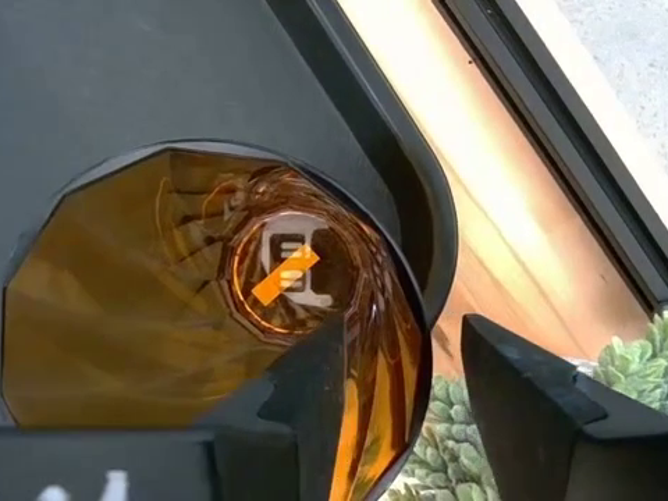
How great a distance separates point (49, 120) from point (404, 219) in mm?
174

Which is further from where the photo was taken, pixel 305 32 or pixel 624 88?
pixel 624 88

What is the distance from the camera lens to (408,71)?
0.20 meters

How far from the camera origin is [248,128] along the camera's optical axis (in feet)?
0.72

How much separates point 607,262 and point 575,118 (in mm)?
71

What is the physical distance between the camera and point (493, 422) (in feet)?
0.27

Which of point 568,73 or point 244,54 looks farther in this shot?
point 244,54

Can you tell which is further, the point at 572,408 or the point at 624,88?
the point at 624,88

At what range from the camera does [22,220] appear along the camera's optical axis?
226 millimetres

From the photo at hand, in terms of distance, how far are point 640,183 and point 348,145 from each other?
5.29 inches

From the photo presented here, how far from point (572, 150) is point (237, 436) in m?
0.20

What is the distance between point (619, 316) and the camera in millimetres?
211

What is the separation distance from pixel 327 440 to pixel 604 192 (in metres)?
0.18

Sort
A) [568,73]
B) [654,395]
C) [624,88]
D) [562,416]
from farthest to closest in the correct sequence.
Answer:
[624,88], [568,73], [654,395], [562,416]

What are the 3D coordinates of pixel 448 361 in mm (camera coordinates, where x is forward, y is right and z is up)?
(214, 56, -54)

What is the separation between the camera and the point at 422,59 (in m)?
0.20

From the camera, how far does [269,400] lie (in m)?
0.07

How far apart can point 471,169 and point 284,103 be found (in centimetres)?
9.3

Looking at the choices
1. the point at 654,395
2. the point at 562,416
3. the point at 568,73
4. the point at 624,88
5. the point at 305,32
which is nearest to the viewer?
the point at 562,416

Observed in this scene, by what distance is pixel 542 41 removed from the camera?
0.18m

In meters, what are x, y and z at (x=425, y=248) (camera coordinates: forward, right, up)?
(0.203, 0.042, 0.001)

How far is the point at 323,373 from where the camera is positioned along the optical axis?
7.7 cm

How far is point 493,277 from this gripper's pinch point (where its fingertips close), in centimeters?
11.6

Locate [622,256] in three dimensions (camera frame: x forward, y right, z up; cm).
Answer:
(20.6, 13.9, -0.3)

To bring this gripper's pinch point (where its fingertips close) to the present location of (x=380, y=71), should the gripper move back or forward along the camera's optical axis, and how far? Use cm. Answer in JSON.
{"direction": "forward", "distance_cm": 8.9}

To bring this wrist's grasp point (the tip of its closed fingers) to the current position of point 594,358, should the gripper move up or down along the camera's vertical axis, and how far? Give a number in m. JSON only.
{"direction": "down", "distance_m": 0.034}

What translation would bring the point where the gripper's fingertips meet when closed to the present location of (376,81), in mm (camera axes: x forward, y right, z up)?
(88, 0, 93)
